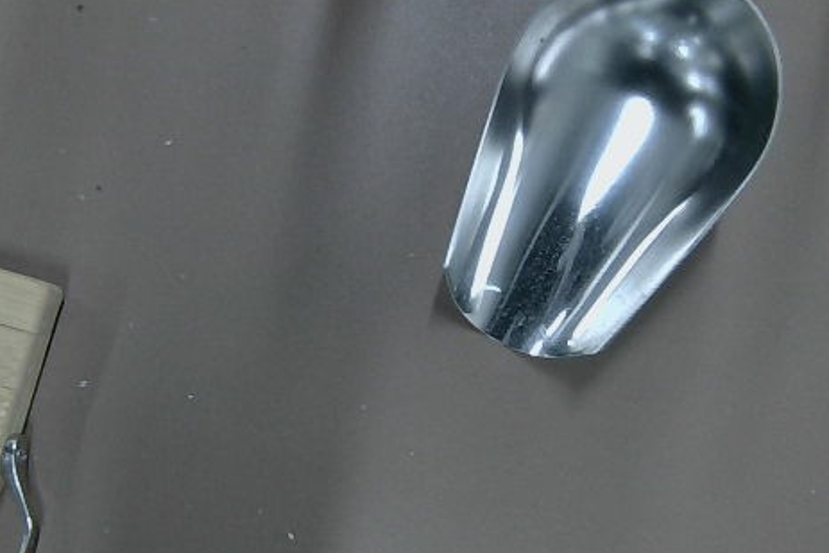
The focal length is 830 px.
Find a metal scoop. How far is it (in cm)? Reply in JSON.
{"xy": [632, 113], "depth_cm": 30.4}
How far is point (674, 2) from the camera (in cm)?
29.5
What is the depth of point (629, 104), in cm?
30.4
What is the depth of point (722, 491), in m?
0.328
